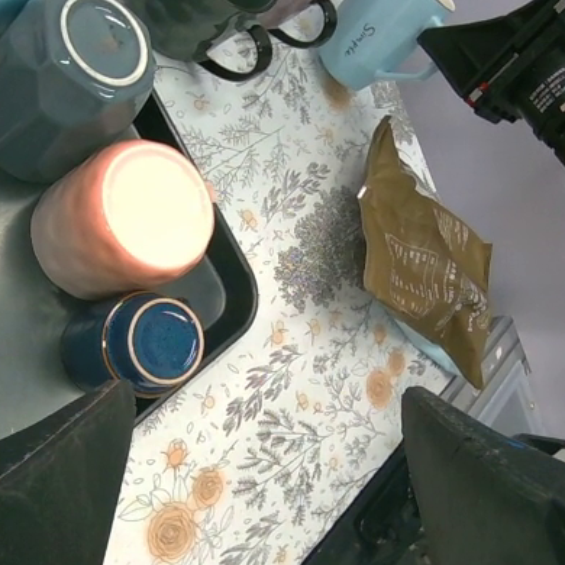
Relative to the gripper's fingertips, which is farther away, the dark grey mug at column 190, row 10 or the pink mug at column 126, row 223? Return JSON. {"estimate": "dark grey mug"}
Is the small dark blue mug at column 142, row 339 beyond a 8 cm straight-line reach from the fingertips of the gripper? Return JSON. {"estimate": true}
